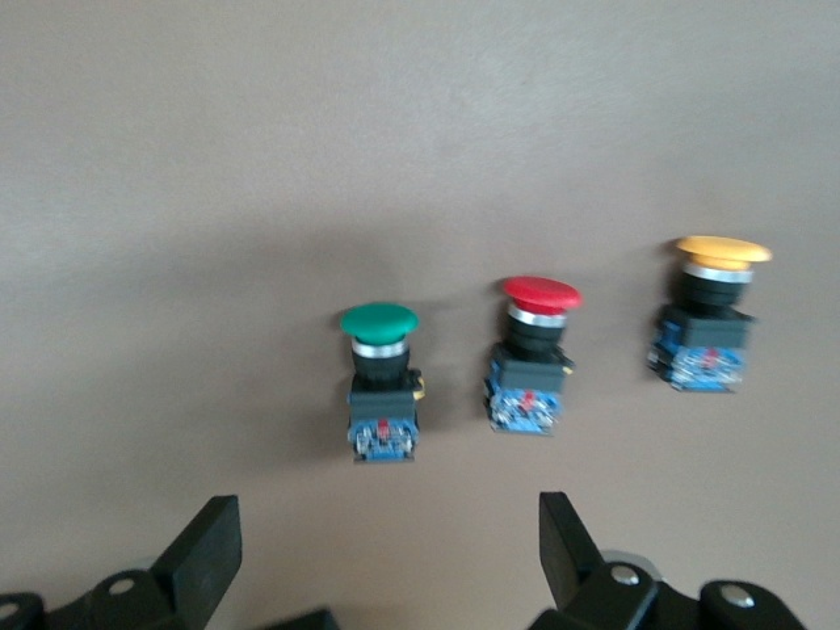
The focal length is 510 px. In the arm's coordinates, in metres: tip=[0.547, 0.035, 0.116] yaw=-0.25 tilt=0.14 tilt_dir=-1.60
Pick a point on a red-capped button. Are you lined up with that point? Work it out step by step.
Red-capped button: at (541, 295)
Where the gripper would land: (393, 390)
Gap right in the picture: about 0.071 m
Gap up in the picture: about 0.047 m
Picture right, in the arm's axes = (cos(yaw), sin(yaw)) = (cos(-0.25), sin(-0.25)) = (0.969, -0.247)
Picture up, in the arm's axes = (-sin(yaw), cos(yaw)) = (0.247, 0.969)
Move = gap right * picture right + gap up * picture up = 0.071 * (0.969, -0.247) + 0.047 * (0.247, 0.969) = (0.080, 0.028) m
New position = tip + move = (0.547, 0.035) + (0.080, 0.028) = (0.627, 0.063) m
Distance to move = sqrt(0.080^2 + 0.028^2) = 0.085 m
Lined up (within 0.02 m)? 0.085 >= 0.02, so no
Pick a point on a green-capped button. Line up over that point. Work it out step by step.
Green-capped button: at (381, 322)
Where the gripper would land: (393, 390)
Gap right in the picture: about -0.005 m
Gap up in the picture: about 0.035 m
Picture right, in the arm's axes = (cos(yaw), sin(yaw)) = (cos(-0.25), sin(-0.25)) = (0.969, -0.247)
Picture up, in the arm's axes = (-sin(yaw), cos(yaw)) = (0.247, 0.969)
Move = gap right * picture right + gap up * picture up = -0.005 * (0.969, -0.247) + 0.035 * (0.247, 0.969) = (0.004, 0.035) m
New position = tip + move = (0.547, 0.035) + (0.004, 0.035) = (0.551, 0.070) m
Distance to move = sqrt(0.004^2 + 0.035^2) = 0.035 m
Lined up before the move (within 0.02 m)? 0.035 >= 0.02, so no
